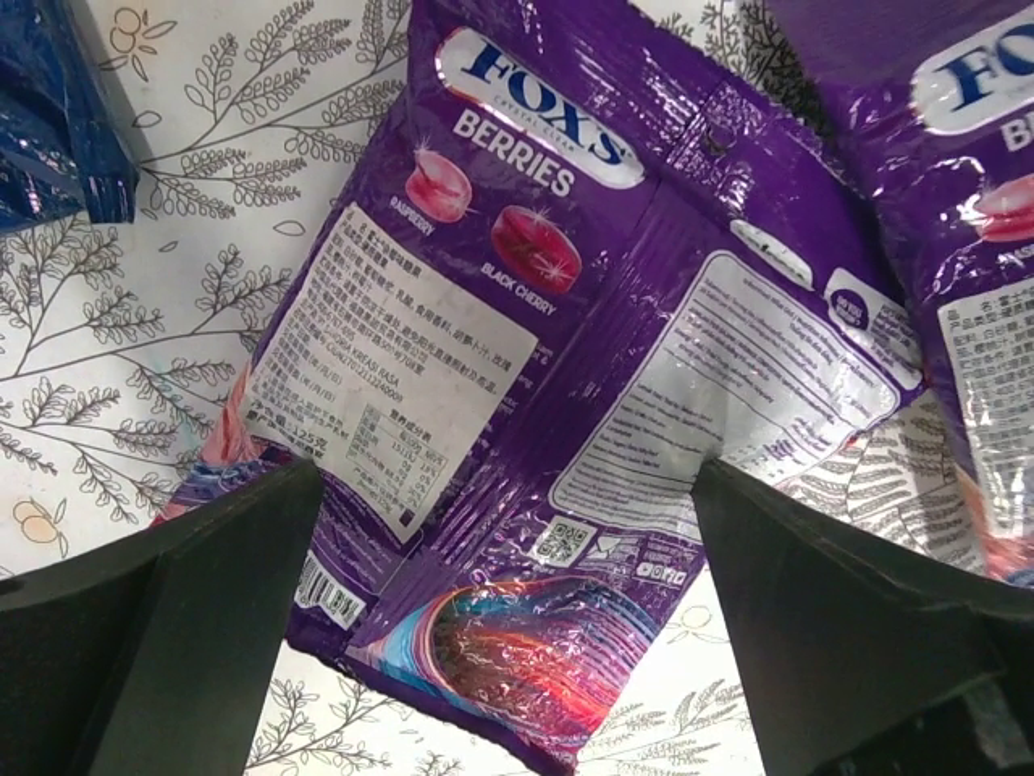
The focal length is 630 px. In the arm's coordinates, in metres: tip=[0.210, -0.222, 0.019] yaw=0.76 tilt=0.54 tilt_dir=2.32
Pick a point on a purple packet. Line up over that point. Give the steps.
Purple packet: at (590, 274)
Going straight down, the gripper lands at: (504, 475)
Error right in the picture: about 0.018 m
Error up in the picture: about 0.049 m
Picture right, in the arm's axes = (cos(yaw), sin(yaw)) = (cos(0.76), sin(0.76)) = (0.725, 0.689)
Picture up, in the arm's axes = (-sin(yaw), cos(yaw)) = (-0.689, 0.725)
Move = error right * picture right + error up * picture up = 0.018 * (0.725, 0.689) + 0.049 * (-0.689, 0.725) = (-0.021, 0.048) m
New position = tip + move = (0.210, -0.222) + (-0.021, 0.048) = (0.189, -0.174) m
Length of the move = sqrt((-0.021)^2 + 0.048^2) = 0.052 m
Already lined up (within 0.02 m)? 0.052 >= 0.02, so no
